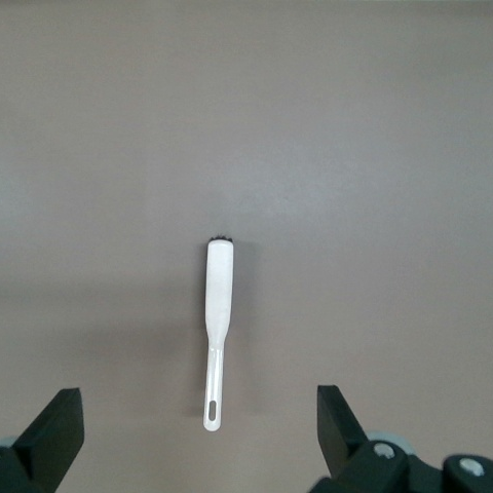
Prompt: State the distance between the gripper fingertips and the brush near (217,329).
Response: 43.4 cm

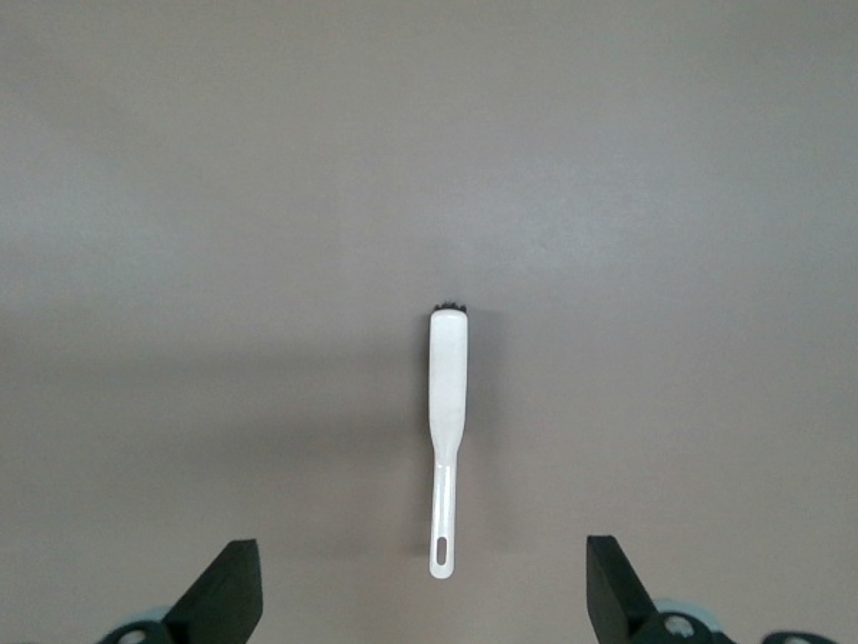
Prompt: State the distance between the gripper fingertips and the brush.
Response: 41.3 cm

